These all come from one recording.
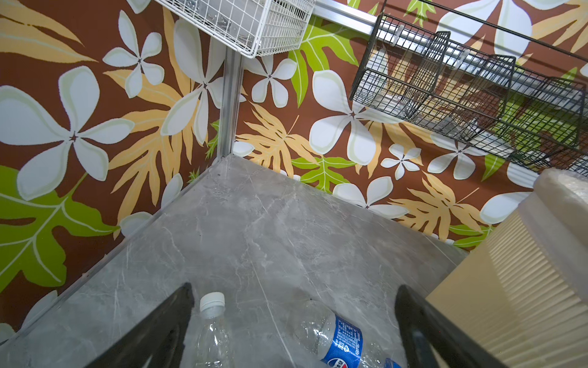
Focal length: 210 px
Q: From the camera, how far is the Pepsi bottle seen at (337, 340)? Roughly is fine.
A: approximately 28 centimeters
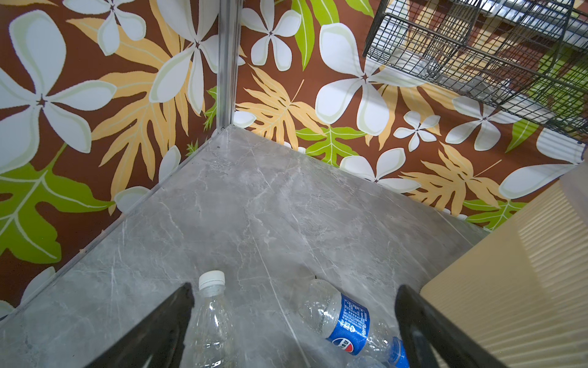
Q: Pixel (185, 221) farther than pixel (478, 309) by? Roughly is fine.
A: approximately 11 centimeters
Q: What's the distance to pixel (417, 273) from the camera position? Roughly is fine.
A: approximately 41 centimeters
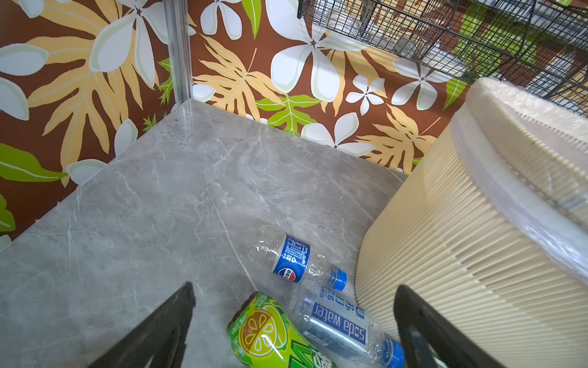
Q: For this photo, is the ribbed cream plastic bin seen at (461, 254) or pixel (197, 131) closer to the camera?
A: the ribbed cream plastic bin seen at (461, 254)
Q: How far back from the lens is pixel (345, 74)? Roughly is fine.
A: approximately 52 centimeters
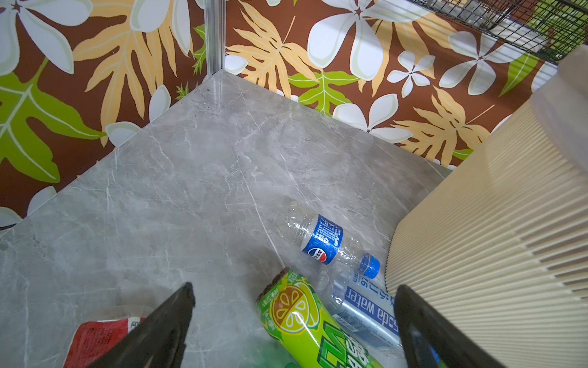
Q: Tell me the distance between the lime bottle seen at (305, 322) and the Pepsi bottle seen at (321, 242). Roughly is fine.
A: approximately 10 centimeters
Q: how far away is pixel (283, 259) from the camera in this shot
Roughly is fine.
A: approximately 31 centimeters
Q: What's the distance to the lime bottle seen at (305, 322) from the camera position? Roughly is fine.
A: approximately 21 centimeters
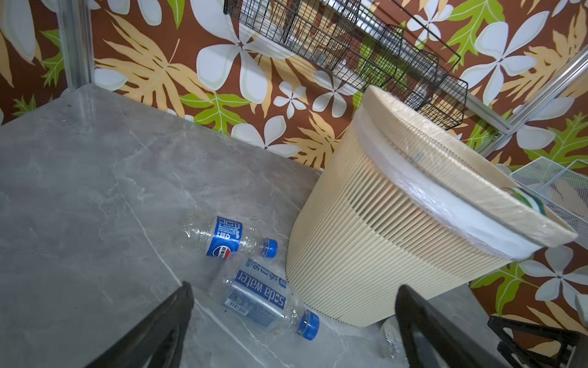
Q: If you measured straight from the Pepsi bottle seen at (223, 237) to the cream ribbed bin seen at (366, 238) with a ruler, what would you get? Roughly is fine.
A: approximately 20 centimeters
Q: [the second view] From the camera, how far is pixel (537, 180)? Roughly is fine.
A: approximately 49 centimeters
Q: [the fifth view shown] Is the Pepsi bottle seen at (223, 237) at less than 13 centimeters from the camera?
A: nope
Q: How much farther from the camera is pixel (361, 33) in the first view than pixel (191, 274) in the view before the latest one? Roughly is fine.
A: 15 centimeters
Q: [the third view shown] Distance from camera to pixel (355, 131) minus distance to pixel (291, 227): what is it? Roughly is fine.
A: approximately 21 centimeters
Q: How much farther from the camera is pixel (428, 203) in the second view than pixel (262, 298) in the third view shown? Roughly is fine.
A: 35 centimeters
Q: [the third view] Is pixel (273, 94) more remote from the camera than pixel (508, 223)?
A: yep
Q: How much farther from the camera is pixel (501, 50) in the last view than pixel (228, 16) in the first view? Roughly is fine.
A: 34 centimeters
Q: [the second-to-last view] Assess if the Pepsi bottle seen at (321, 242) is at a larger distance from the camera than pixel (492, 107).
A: nope
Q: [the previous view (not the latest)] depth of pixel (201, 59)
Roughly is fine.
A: approximately 55 centimeters
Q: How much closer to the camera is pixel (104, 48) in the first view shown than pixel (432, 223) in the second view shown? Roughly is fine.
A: 29 centimeters
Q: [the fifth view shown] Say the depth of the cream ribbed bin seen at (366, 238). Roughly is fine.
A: approximately 24 centimeters
